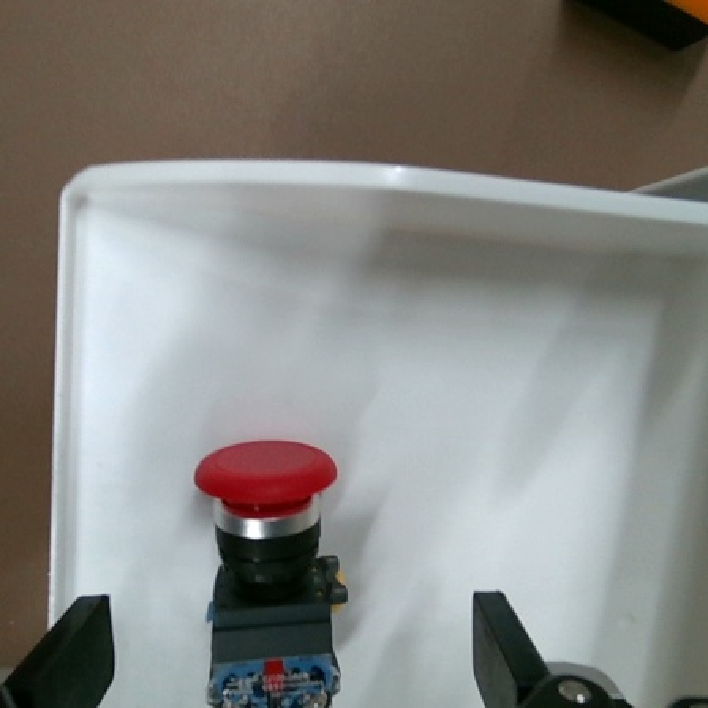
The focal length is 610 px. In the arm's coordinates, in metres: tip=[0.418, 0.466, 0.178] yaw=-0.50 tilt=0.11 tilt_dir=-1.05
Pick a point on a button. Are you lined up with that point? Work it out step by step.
Button: pixel (267, 577)
Going straight down, the gripper lands at: (291, 603)
Error right in the image ≈ -0.006 m
Error up in the image ≈ 0.005 m
Image right, in the arm's axes = (cos(yaw), sin(yaw)) = (cos(-0.50), sin(-0.50)) = (0.878, -0.479)
Image up, in the arm's axes = (-sin(yaw), cos(yaw)) = (0.479, 0.878)
Move = error right × image right + error up × image up = -0.006 × (0.878, -0.479) + 0.005 × (0.479, 0.878) = (-0.003, 0.007) m
Target = tip + move = (0.418, 0.466) + (-0.003, 0.007) = (0.415, 0.473) m
Distance to move = √((-0.003)² + 0.007²) = 0.008 m
Lined up (within 0.02 m)? 0.008 < 0.02, so yes
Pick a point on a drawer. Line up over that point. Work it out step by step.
Drawer: pixel (536, 443)
Going straight down, the gripper lands at: (291, 603)
Error right in the image ≈ 0.082 m
Error up in the image ≈ 0.032 m
Image right, in the arm's axes = (cos(yaw), sin(yaw)) = (cos(-0.50), sin(-0.50)) = (0.878, -0.479)
Image up, in the arm's axes = (-sin(yaw), cos(yaw)) = (0.479, 0.878)
Move = error right × image right + error up × image up = 0.082 × (0.878, -0.479) + 0.032 × (0.479, 0.878) = (0.087, -0.011) m
Target = tip + move = (0.418, 0.466) + (0.087, -0.011) = (0.505, 0.455) m
Distance to move = √(0.087² + (-0.011)²) = 0.088 m
Already lined up (within 0.02 m)? 0.088 ≥ 0.02, so no
